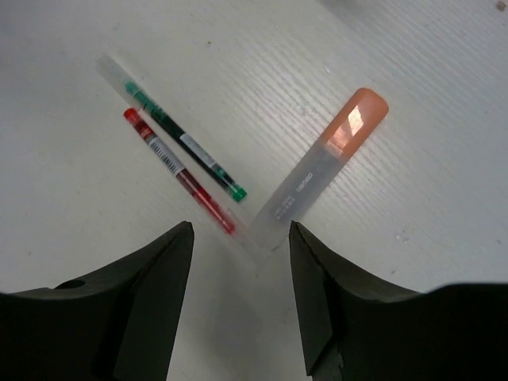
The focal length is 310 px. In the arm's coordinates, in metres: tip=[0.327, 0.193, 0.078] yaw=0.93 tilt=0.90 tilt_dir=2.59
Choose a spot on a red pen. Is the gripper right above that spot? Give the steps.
Red pen: pixel (151, 138)
Going straight down, the gripper lands at: (256, 219)
Error right in the image ~ -0.073 m
Error up in the image ~ 0.056 m
Image right, in the arm's axes = (cos(yaw), sin(yaw)) = (cos(0.93), sin(0.93)) = (0.598, 0.802)
Image up, in the arm's axes = (-sin(yaw), cos(yaw)) = (-0.802, 0.598)
Move = error right * image right + error up * image up = -0.073 * (0.598, 0.802) + 0.056 * (-0.802, 0.598) = (-0.089, -0.025) m
Target = tip + move = (0.327, 0.193) + (-0.089, -0.025) = (0.238, 0.168) m
Length of the move = sqrt((-0.089)**2 + (-0.025)**2) = 0.092 m
Lined up (within 0.02 m)? 0.092 >= 0.02, so no
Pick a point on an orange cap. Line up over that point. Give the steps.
Orange cap: pixel (363, 111)
Going straight down, the gripper lands at: (256, 219)
Error right in the image ~ 0.067 m
Error up in the image ~ 0.069 m
Image right, in the arm's axes = (cos(yaw), sin(yaw)) = (cos(0.93), sin(0.93)) = (0.598, 0.802)
Image up, in the arm's axes = (-sin(yaw), cos(yaw)) = (-0.802, 0.598)
Move = error right * image right + error up * image up = 0.067 * (0.598, 0.802) + 0.069 * (-0.802, 0.598) = (-0.015, 0.095) m
Target = tip + move = (0.327, 0.193) + (-0.015, 0.095) = (0.312, 0.288) m
Length of the move = sqrt((-0.015)**2 + 0.095**2) = 0.096 m
Lined up already (within 0.02 m)? 0.096 >= 0.02, so no
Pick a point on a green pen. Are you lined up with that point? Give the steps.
Green pen: pixel (122, 82)
Going straight down, the gripper lands at: (256, 219)
Error right in the image ~ -0.097 m
Error up in the image ~ 0.097 m
Image right, in the arm's axes = (cos(yaw), sin(yaw)) = (cos(0.93), sin(0.93)) = (0.598, 0.802)
Image up, in the arm's axes = (-sin(yaw), cos(yaw)) = (-0.802, 0.598)
Move = error right * image right + error up * image up = -0.097 * (0.598, 0.802) + 0.097 * (-0.802, 0.598) = (-0.136, -0.020) m
Target = tip + move = (0.327, 0.193) + (-0.136, -0.020) = (0.191, 0.173) m
Length of the move = sqrt((-0.136)**2 + (-0.020)**2) = 0.137 m
Lined up (within 0.02 m)? 0.137 >= 0.02, so no
